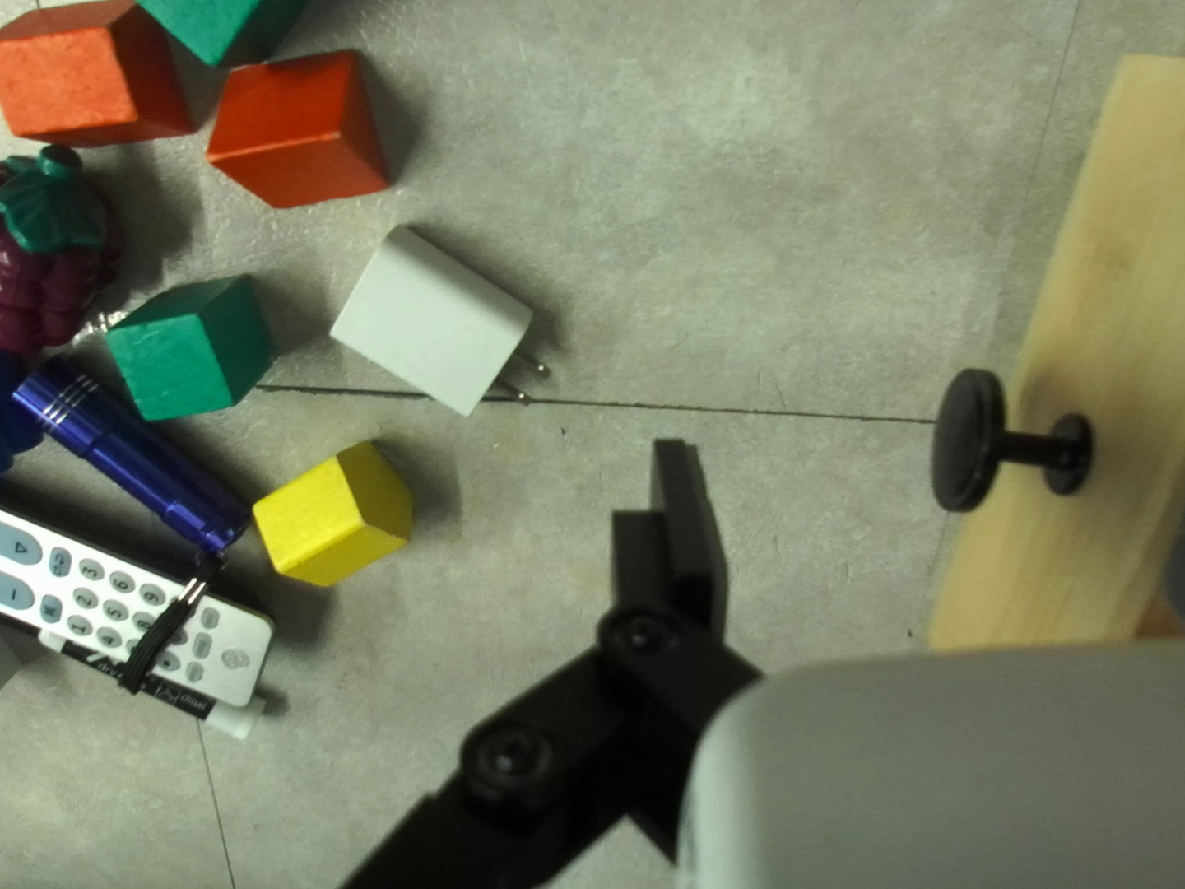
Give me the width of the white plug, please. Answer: 5.2 centimetres
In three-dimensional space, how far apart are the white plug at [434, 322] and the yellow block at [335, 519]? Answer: 7.7 centimetres
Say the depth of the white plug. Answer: 27.8 centimetres
